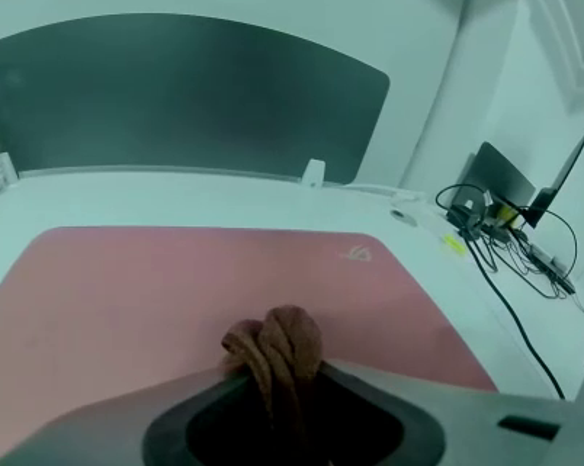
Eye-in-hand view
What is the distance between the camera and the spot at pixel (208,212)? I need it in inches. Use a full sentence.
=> Relative to the camera, the spot at pixel (208,212) sits at a depth of 10.8in.
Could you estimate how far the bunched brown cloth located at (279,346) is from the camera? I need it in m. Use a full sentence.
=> In camera coordinates, the bunched brown cloth located at (279,346) has a depth of 0.090m.
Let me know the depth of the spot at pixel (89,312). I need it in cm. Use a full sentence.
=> The spot at pixel (89,312) appears at a camera distance of 12.1cm.
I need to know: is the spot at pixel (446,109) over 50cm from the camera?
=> Yes
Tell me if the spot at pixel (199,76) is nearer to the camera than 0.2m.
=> No
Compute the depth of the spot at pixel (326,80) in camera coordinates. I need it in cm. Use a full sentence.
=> The spot at pixel (326,80) is at a depth of 33.8cm.
